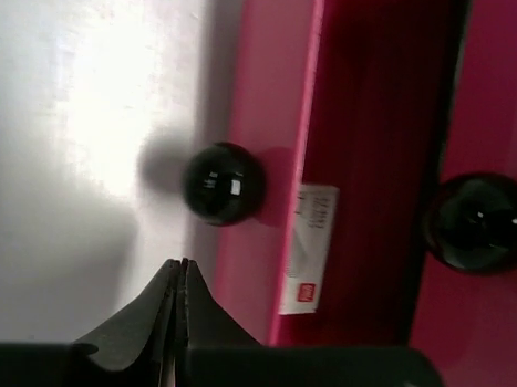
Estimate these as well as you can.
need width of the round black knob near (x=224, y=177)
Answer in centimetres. About 2.8 cm.
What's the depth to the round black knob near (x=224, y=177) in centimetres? About 14.8 cm.
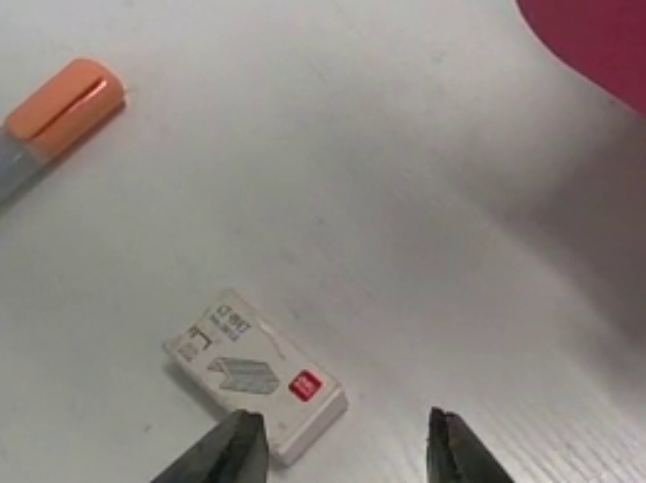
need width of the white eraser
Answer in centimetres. About 2.8 cm.
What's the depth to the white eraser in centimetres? About 31.2 cm.
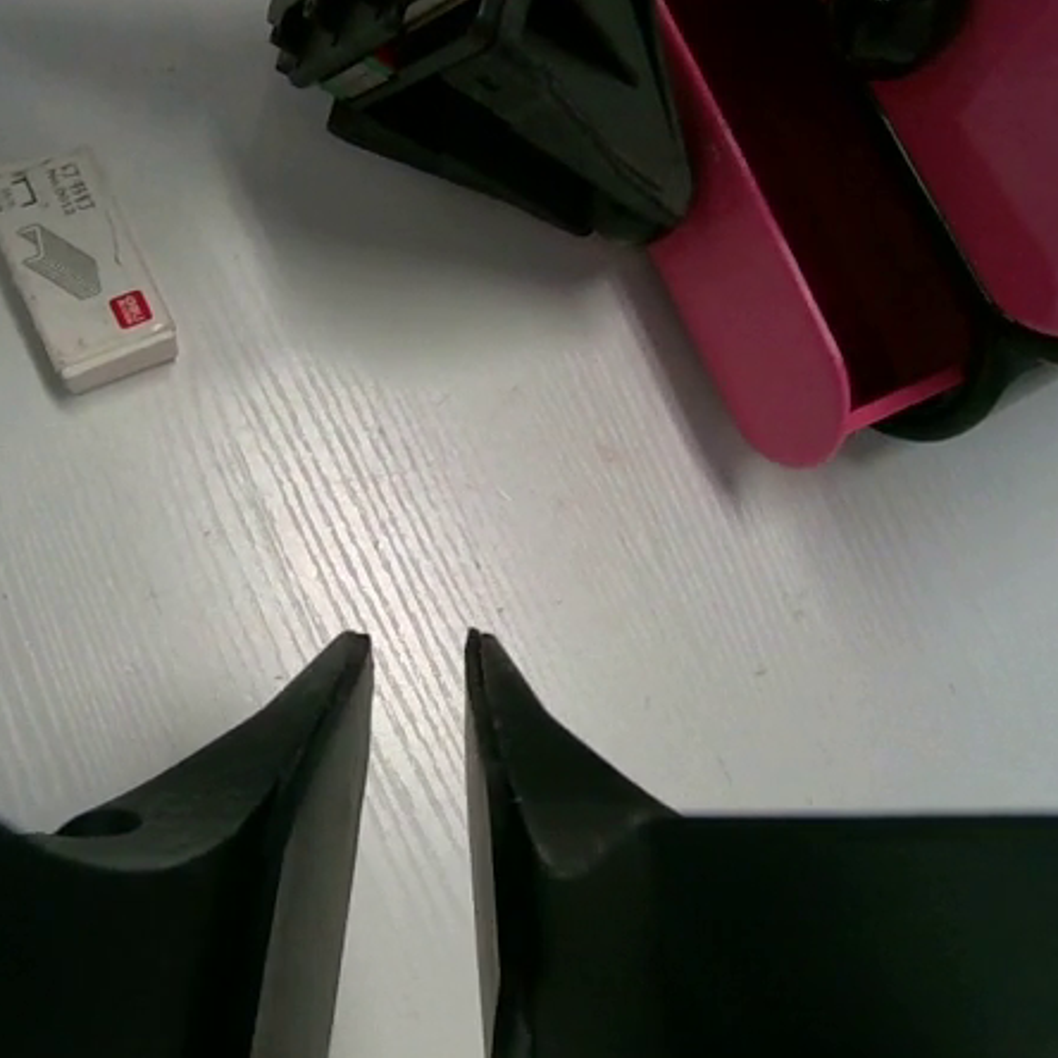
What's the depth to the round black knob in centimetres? About 20.5 cm.
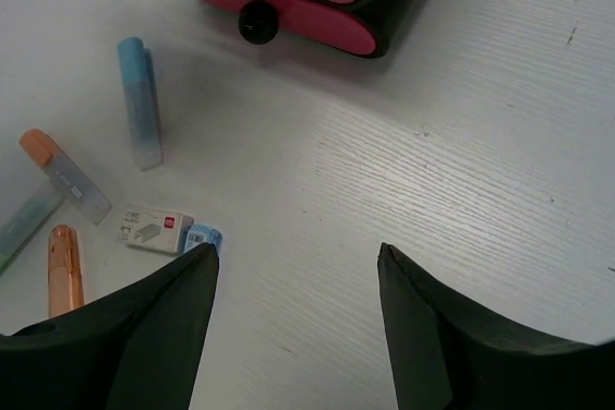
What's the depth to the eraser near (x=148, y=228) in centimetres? About 32.7 cm.
